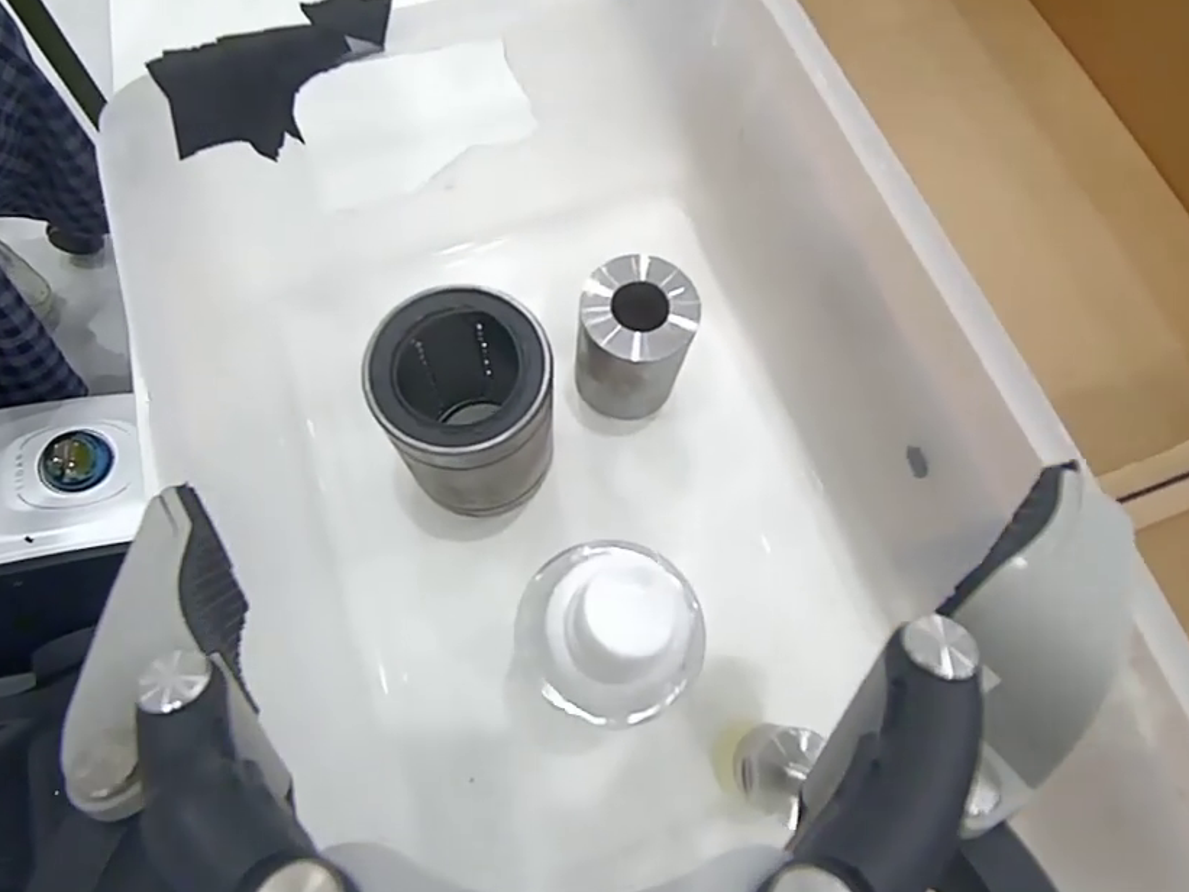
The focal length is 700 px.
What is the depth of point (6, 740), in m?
0.487
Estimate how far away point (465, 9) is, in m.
0.196
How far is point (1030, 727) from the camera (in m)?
0.082
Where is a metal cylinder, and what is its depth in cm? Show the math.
Pixel: (640, 309)
Endpoints: (580, 313), (683, 358)
Size in the image = sqrt((683 - 580)^2 + (358 - 313)^2) = 112 px
Physical size ≈ 3.5 cm
Distance from the camera = focal length * physical size / size in the image = 700 * 3.5 / 112 = 21.9 cm
